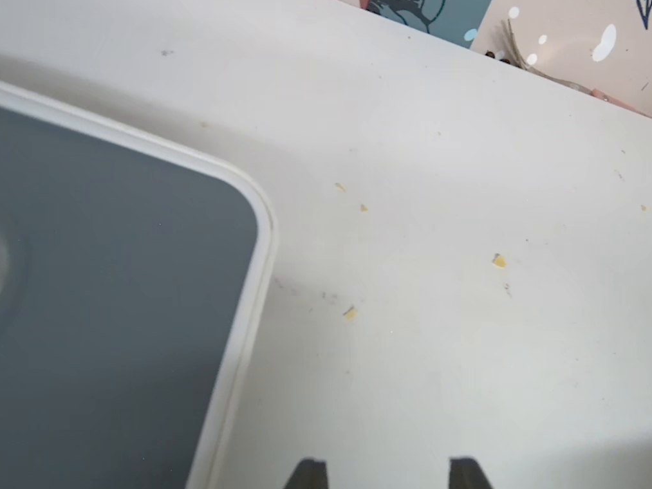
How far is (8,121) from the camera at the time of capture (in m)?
0.172

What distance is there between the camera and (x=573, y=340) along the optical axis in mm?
201

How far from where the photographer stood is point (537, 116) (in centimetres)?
27.9

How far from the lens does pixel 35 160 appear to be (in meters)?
0.167

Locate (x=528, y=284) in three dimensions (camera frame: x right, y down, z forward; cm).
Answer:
(10.3, 1.9, 20.8)

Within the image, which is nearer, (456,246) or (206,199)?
(206,199)

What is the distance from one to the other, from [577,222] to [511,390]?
11.8 cm

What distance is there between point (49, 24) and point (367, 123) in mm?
142

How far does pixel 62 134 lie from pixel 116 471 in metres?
0.113

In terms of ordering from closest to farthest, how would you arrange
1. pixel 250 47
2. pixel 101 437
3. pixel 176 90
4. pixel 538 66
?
pixel 101 437 < pixel 176 90 < pixel 250 47 < pixel 538 66

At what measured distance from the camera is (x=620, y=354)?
0.670 feet

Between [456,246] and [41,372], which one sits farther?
[456,246]

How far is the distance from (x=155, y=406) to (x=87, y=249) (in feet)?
0.176

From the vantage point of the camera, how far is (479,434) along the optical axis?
0.167 m

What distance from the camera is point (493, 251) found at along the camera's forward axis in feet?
0.695

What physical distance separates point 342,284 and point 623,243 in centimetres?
18.9

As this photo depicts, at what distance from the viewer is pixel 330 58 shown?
24.1 centimetres

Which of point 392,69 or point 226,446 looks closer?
point 226,446

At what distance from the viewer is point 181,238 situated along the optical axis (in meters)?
0.166

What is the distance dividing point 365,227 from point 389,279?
2.5cm

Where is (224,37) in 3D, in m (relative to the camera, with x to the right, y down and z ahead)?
(-0.049, -0.097, 0.224)

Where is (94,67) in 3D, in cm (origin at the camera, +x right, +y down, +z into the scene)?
(-9.4, -6.9, 19.5)

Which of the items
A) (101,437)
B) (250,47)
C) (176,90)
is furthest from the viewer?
(250,47)
